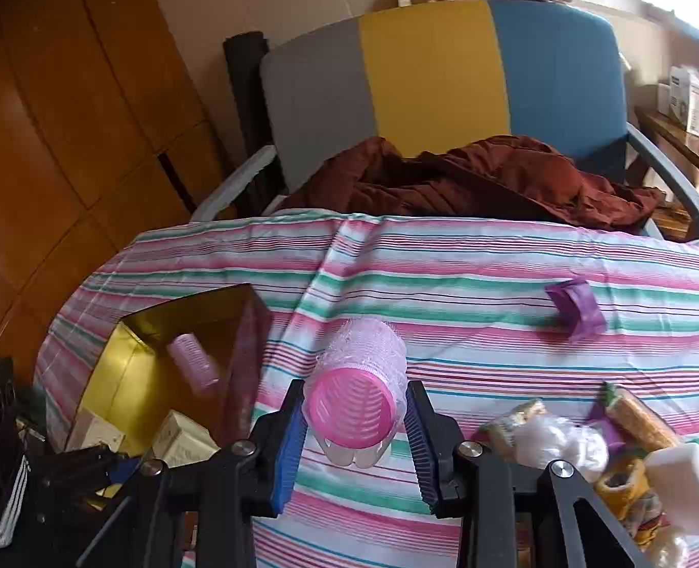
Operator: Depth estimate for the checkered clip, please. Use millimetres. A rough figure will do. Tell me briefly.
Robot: I can't spot any checkered clip.
Operator: If you measured from the camera, would the spot at (347,317) or the tricolour chair at pixel (433,72) be closer? Tell me briefly.
Robot: Should be the spot at (347,317).
Operator: Where in the image can you see the large pink hair roller?
Robot: (359,395)
Operator: Locate the maroon garment with one point.
Robot: (464,179)
